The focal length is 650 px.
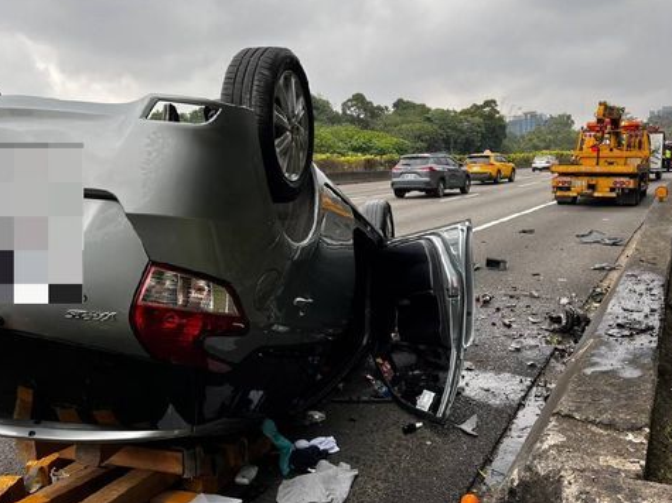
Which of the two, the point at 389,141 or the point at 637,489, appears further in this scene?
the point at 389,141

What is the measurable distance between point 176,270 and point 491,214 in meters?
14.0

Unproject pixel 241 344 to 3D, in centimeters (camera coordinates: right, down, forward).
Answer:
(-33, 32, 228)

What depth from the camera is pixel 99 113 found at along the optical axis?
2.04 meters

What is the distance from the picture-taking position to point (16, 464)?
3193mm

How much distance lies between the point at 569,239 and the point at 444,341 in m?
8.16

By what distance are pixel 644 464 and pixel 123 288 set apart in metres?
1.90

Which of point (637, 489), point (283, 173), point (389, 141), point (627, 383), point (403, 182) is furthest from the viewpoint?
point (389, 141)

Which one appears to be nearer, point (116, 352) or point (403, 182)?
point (116, 352)

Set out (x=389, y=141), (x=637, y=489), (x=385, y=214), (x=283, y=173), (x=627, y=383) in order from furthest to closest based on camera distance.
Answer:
(x=389, y=141), (x=385, y=214), (x=627, y=383), (x=283, y=173), (x=637, y=489)

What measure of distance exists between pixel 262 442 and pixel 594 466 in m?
1.47

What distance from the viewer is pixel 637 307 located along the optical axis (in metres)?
4.71

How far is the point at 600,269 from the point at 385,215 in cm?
425

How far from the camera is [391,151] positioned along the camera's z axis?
2001 inches

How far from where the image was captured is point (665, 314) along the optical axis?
16.5 feet

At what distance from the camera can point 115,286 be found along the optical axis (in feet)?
6.51

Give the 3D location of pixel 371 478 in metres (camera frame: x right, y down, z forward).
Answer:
(0.16, 1.05, 2.97)

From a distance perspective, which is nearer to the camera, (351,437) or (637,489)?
(637,489)

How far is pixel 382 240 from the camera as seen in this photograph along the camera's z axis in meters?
3.92

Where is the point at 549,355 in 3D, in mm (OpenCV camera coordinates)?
(1599, 778, 4752)

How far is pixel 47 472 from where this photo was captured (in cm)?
266

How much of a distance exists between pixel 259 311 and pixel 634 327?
290cm

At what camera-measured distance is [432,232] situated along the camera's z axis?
12.0 ft
